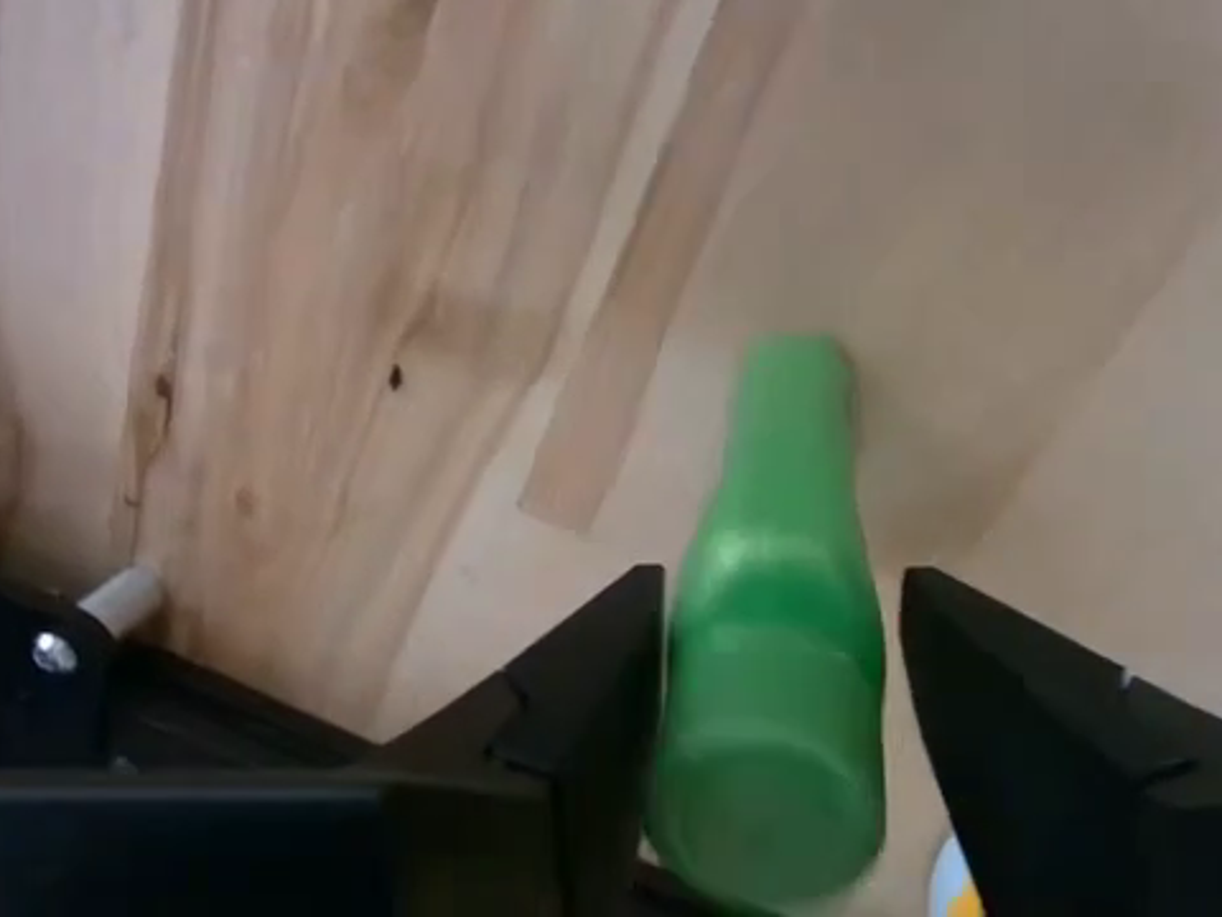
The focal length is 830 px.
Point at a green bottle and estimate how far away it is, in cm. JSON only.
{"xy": [767, 775], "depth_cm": 7.3}
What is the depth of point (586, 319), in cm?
16.1
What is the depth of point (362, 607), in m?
0.199
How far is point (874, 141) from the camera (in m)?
0.142
